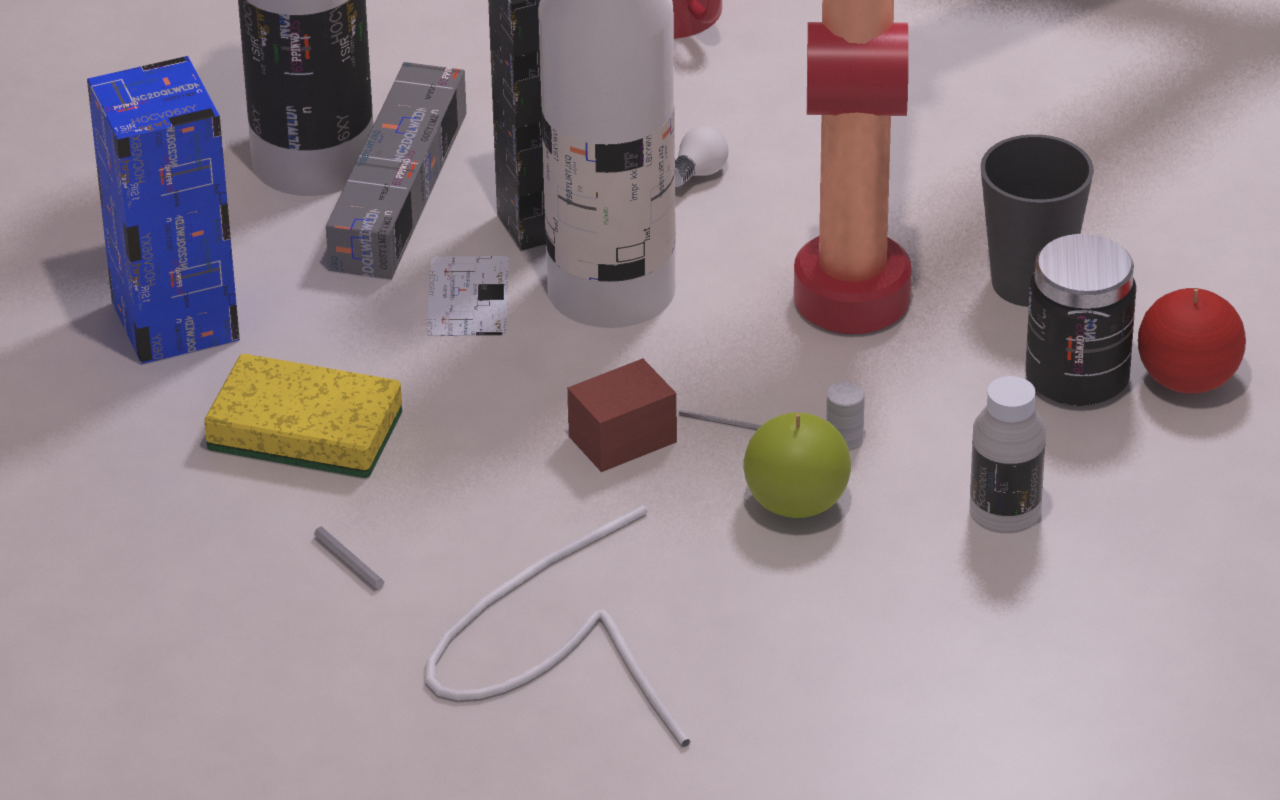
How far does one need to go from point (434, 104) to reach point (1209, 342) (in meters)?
0.595

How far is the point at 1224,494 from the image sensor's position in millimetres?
2930

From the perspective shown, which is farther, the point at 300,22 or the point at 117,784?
the point at 300,22

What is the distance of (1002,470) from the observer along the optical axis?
9.416 ft

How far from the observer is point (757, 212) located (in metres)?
3.166

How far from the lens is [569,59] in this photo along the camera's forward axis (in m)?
2.935

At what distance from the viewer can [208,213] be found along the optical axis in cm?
298.8

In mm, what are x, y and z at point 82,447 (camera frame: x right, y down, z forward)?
(-367, 31, 2981)

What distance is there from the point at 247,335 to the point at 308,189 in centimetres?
15.9

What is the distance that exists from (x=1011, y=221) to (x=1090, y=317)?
11.5 cm

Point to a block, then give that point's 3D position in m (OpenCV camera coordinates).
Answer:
(622,415), at (-0.011, 0.010, 2.935)

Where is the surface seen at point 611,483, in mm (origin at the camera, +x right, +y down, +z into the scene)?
(-19, 54, 2946)

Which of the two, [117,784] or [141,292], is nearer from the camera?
[117,784]

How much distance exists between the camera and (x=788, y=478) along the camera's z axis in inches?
113.25

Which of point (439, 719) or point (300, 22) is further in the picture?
point (300, 22)

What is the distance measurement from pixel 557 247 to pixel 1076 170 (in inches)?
13.97

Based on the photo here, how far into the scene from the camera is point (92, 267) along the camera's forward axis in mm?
3128

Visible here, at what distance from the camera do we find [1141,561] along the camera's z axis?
288.2 centimetres

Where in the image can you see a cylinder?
(847, 411)
